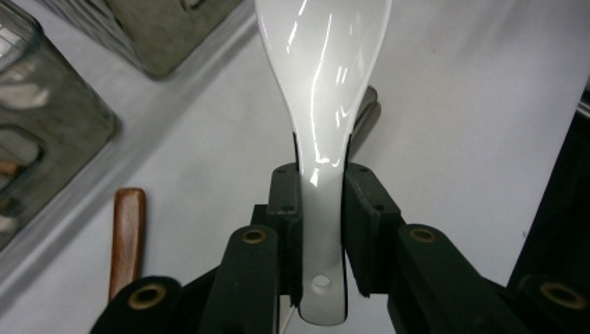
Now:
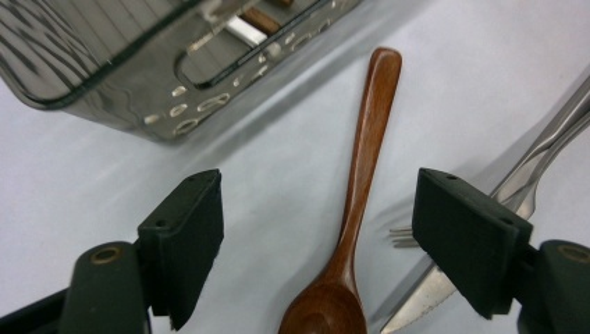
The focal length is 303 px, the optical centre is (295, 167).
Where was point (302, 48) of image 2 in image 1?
[48, 207]
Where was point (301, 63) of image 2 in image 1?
[49, 222]
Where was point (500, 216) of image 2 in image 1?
on the gripper
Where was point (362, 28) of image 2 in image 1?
[108, 172]
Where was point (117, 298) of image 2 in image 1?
on the gripper
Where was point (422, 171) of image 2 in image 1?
on the gripper
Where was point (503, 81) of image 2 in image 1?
[247, 183]
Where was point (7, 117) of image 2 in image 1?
out of view
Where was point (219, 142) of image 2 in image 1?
out of view
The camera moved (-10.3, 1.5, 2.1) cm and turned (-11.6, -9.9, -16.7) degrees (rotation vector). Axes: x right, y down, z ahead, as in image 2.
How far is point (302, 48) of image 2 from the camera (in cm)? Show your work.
In image 1: (48, 207)
Lens distortion: small
Without the rotation = (48, 207) rotated by (11.6, 9.9, 16.7) degrees = (129, 87)
Shift in x = 129 - 302 = -173 px
Pixels from centre = 129 - 295 = -166 px
Depth = (focal length · move right - pixels from centre · move ahead) / shift = (303 · (-10.3) - (-166) · 2.1) / (-173) = (-3120.9 - (-348.6)) / (-173) = -2772.3 / (-173) = 16.0 cm
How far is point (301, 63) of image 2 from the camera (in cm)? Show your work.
In image 1: (49, 222)
Lens distortion: small
Without the rotation = (49, 222) rotated by (11.6, 9.9, 16.7) degrees = (128, 100)
Shift in x = 128 - 301 = -173 px
Pixels from centre = 128 - 295 = -167 px
Depth = (focal length · move right - pixels from centre · move ahead) / shift = (303 · (-10.3) - (-167) · 2.1) / (-173) = (-3120.9 - (-350.7)) / (-173) = -2770.2 / (-173) = 16.0 cm
